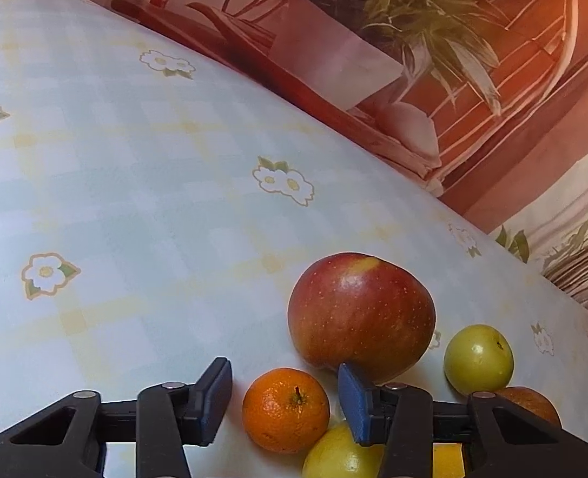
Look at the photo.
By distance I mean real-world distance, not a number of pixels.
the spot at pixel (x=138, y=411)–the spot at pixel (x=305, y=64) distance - 40.4 centimeters.
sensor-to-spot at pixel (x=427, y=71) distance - 39.2 centimeters.
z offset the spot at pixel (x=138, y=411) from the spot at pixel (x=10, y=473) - 3.4 centimeters.
